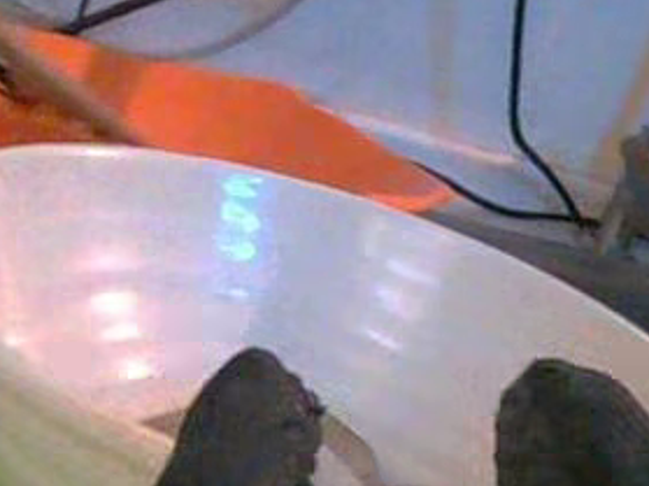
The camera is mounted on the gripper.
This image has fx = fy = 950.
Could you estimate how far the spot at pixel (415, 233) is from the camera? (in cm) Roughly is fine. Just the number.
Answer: 25
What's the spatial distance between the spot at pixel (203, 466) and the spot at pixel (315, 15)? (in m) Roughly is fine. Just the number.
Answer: 0.53
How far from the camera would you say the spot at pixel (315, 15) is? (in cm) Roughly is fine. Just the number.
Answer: 58
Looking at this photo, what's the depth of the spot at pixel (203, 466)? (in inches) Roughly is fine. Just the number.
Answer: 3
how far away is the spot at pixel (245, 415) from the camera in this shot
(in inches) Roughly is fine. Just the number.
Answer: 3
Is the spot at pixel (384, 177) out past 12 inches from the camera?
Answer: yes
